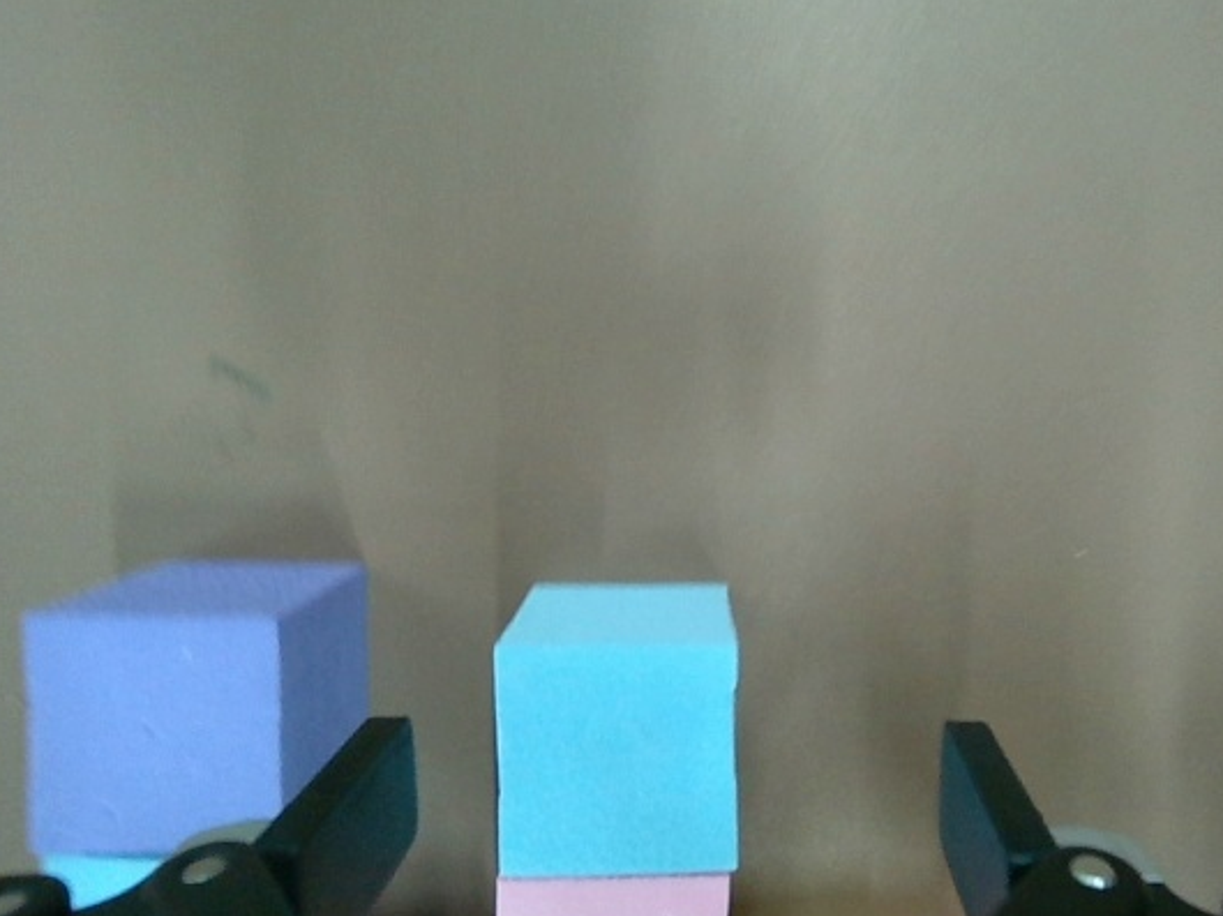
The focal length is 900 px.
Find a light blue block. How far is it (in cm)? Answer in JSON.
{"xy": [617, 677], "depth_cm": 21.3}
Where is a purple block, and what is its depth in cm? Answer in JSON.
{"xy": [190, 684], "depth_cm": 21.0}
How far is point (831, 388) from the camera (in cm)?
27.5
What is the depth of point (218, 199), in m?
0.261
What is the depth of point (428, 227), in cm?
26.5
